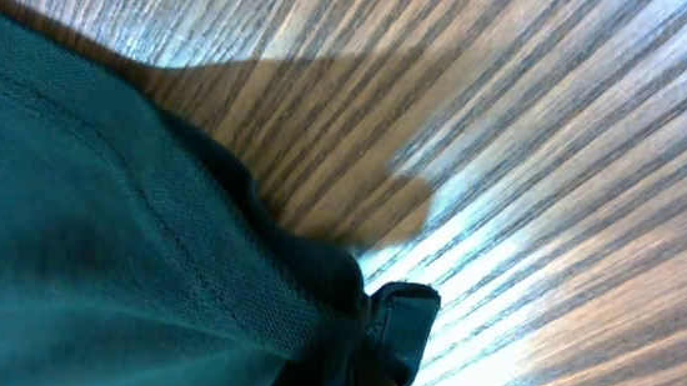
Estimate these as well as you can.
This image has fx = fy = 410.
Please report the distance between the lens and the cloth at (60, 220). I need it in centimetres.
11.6 cm

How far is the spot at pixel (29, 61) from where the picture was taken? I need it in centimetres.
9.5 cm

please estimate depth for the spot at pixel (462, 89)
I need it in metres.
0.085 m

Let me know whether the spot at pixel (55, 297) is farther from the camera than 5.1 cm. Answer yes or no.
Yes

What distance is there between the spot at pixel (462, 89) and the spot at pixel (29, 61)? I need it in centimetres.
10.2 cm

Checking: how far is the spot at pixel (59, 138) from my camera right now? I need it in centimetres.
10.1 cm

